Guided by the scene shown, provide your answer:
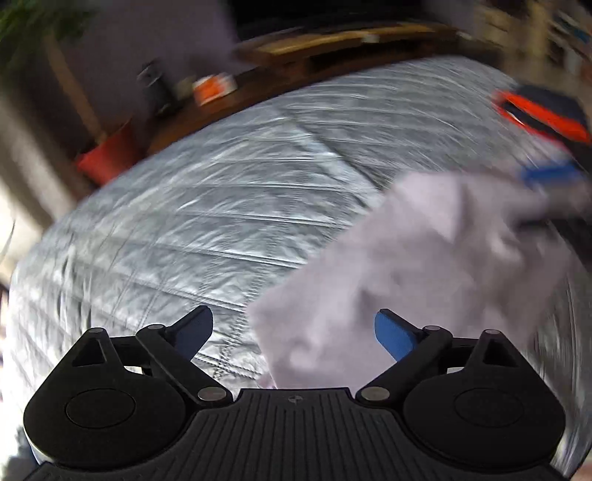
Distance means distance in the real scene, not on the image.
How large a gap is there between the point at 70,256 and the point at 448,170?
21.89 inches

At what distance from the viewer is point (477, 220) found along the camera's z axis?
22.7 cm

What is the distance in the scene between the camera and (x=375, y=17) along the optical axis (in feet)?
2.936

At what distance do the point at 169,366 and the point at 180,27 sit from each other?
1.349 metres

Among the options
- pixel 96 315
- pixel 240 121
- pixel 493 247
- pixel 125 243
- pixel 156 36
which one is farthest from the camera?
pixel 156 36

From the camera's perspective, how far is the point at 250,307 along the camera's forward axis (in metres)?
0.233

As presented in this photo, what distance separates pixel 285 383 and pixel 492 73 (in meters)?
0.801

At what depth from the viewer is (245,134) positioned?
41.2 centimetres

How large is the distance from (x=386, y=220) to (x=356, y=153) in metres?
0.119

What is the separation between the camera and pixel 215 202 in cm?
32.7

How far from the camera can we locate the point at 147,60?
0.872 m

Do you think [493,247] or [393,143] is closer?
[493,247]

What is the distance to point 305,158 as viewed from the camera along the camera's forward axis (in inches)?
13.54

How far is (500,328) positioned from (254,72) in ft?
4.121

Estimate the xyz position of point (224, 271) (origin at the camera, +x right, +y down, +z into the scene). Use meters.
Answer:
(-0.069, 0.020, 0.262)

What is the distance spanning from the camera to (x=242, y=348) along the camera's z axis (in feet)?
0.696

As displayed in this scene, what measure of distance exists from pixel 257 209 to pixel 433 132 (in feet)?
0.894

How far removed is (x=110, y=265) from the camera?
303mm

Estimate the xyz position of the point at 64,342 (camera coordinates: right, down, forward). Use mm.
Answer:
(-290, 116, 245)

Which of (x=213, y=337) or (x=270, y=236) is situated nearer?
(x=213, y=337)

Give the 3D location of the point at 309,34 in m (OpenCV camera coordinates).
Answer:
(0.055, -0.868, 0.866)

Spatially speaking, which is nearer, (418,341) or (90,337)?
(90,337)

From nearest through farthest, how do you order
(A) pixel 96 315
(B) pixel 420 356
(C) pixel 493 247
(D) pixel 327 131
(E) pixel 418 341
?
1. (B) pixel 420 356
2. (E) pixel 418 341
3. (C) pixel 493 247
4. (A) pixel 96 315
5. (D) pixel 327 131
